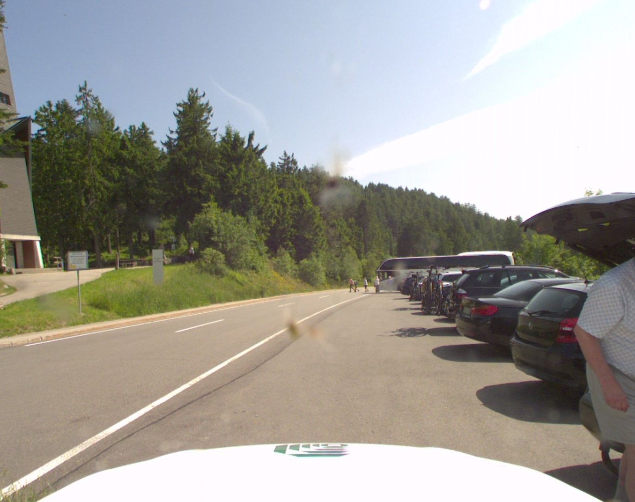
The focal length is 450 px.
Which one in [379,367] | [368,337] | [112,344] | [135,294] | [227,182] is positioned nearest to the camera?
[379,367]

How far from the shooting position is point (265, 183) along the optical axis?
5643 centimetres

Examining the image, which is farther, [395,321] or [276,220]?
[276,220]

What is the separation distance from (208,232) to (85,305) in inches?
886

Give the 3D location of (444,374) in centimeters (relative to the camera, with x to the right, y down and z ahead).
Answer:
(184, 181, 668)

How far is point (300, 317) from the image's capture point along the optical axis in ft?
55.6

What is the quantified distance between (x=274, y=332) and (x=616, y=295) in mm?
10513

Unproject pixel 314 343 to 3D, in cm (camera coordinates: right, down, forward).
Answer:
(-10, 204, 999)

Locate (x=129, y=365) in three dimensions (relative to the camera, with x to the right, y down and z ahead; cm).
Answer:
(-347, 207, 811)

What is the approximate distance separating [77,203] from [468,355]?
54.9m

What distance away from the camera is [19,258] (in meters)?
39.0

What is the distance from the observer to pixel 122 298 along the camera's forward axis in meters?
22.3

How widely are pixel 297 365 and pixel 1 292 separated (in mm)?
23723

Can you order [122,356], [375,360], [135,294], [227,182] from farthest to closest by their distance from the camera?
[227,182] → [135,294] → [122,356] → [375,360]

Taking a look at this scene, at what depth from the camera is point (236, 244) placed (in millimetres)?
42751

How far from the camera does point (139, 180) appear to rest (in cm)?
5762

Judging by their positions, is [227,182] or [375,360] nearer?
[375,360]

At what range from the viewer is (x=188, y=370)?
24.7ft

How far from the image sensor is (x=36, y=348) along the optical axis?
11.4 metres

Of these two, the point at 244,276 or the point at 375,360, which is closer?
the point at 375,360

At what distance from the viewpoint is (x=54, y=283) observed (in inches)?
1138

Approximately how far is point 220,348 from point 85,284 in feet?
67.8

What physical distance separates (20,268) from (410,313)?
3689 centimetres
